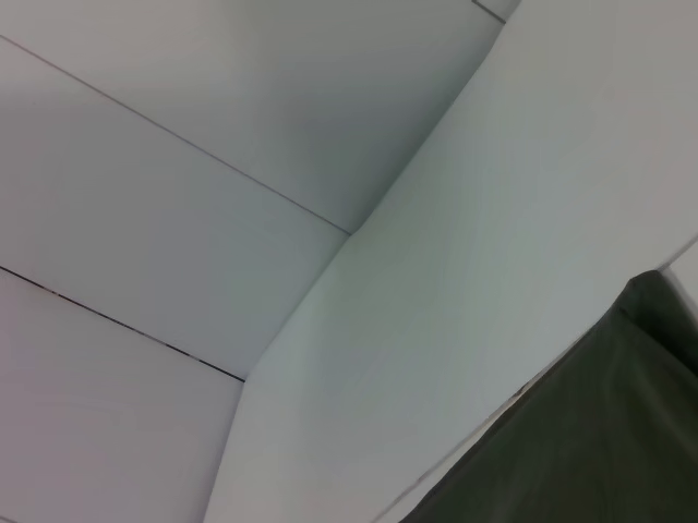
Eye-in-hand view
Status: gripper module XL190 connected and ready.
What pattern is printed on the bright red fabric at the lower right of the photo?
The dark item there is not red.
How do the surface at x=505, y=284 and the spot @ x=578, y=437 compare, which is closer to the camera?
spot @ x=578, y=437
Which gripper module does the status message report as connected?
Gripper module XL190.
I need the actual distance from the surface at x=382, y=441 to the surface at x=289, y=300, not the on-screen one. Measure in mm.
613
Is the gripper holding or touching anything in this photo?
No gripper is clearly visible, and nothing can be seen being held.
How far from the spot @ x=578, y=437 is the surface at x=154, y=214 in mm?
859
Report the point-to-point distance between the surface at x=505, y=284 and the surface at x=107, y=22. Measure in mm.
671
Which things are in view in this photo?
Pale, smooth panels with thin dark seams and a dark greenish-grey item that looks like fabric are in view.
